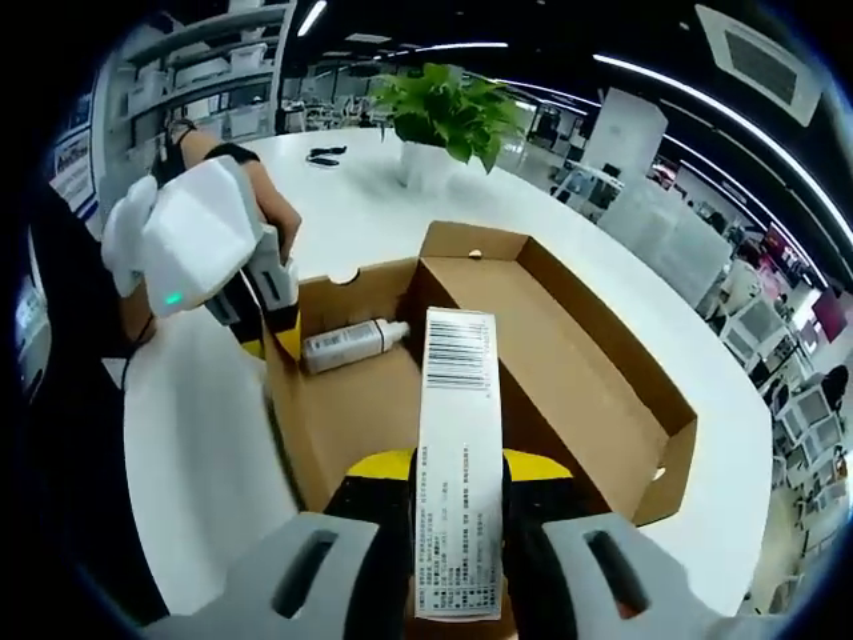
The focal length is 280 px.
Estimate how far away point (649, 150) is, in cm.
329.4
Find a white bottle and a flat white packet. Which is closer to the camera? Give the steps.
White bottle: pixel (349, 344), depth ≈ 25.5 cm
Flat white packet: pixel (461, 454), depth ≈ 8.4 cm
Comparison: 8.4 < 25.5
Closer to the camera: flat white packet
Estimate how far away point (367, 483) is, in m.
0.079
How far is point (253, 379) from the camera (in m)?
0.233
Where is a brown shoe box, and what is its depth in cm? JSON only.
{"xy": [560, 360], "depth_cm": 23.1}
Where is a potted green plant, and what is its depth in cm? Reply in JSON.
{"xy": [447, 114], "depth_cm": 48.5}
